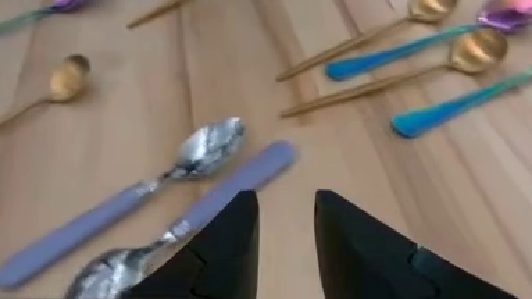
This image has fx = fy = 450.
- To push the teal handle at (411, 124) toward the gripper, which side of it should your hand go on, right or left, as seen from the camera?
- Right.
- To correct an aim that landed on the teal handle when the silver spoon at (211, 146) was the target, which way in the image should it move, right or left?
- Left.
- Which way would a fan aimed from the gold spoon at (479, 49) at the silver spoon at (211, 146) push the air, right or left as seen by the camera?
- Left.
